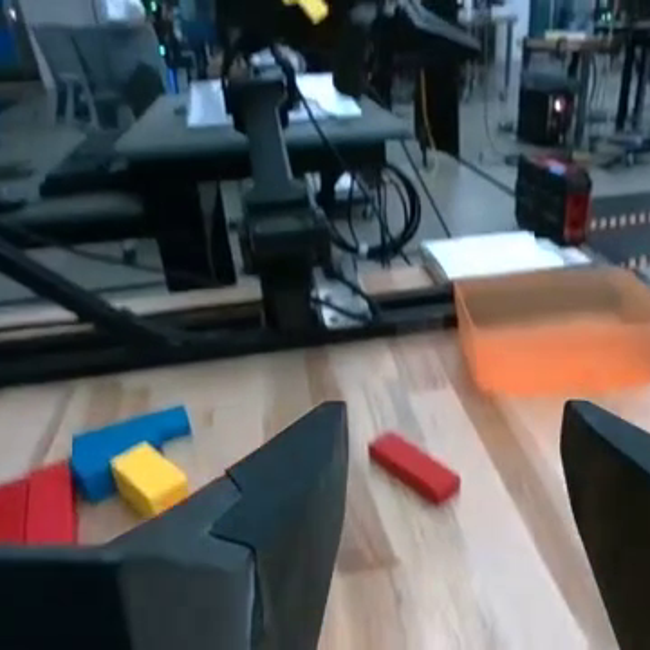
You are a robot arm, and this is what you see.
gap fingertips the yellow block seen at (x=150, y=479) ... 36.4 cm
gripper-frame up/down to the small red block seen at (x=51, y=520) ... down: 20.8 cm
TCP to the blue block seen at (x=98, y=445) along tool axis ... 29.5 cm
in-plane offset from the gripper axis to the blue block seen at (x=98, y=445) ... left: 24.5 cm and down: 18.9 cm
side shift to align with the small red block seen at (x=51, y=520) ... left: 24.9 cm
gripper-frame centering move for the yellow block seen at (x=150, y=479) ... left: 18.6 cm and down: 18.8 cm
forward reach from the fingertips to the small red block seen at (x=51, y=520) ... 22.9 cm
